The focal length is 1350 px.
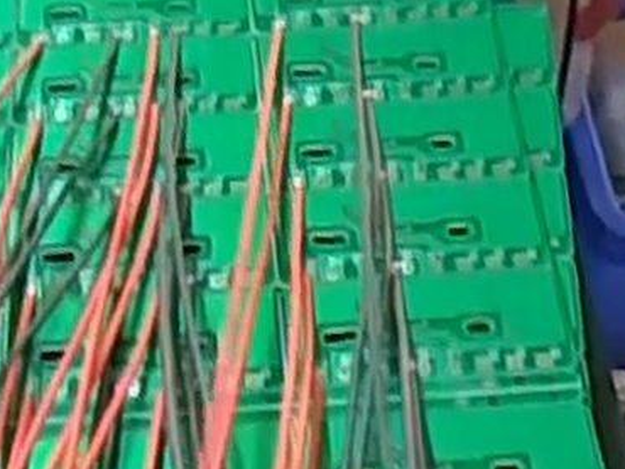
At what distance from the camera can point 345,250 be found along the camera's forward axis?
0.785 feet

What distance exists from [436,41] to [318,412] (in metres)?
0.085

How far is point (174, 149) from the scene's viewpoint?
253mm

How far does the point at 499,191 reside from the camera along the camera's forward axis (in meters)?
0.247

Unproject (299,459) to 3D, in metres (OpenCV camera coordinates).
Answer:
(-0.002, 0.036, 0.216)

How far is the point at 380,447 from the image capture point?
0.713ft

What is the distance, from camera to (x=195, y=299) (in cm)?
23.3

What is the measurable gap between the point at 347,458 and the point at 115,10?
0.107m

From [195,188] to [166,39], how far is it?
1.42 inches

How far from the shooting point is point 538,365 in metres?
0.227

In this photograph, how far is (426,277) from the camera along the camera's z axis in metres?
0.236

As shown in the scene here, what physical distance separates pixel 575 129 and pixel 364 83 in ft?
2.227

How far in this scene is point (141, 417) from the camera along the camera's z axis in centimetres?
21.9

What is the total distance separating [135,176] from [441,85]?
62 millimetres

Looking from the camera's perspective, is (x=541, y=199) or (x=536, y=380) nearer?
(x=536, y=380)

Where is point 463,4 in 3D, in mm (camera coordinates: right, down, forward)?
(30, -46, 271)

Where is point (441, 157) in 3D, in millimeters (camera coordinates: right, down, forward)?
(24, -14, 251)

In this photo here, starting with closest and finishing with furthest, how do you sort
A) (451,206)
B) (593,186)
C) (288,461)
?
1. (288,461)
2. (451,206)
3. (593,186)

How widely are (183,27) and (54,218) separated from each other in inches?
1.97

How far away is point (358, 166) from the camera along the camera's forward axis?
0.249 metres

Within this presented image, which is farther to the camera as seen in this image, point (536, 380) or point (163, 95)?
point (163, 95)

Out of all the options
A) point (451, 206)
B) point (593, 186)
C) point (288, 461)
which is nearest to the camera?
point (288, 461)

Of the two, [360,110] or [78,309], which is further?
[360,110]
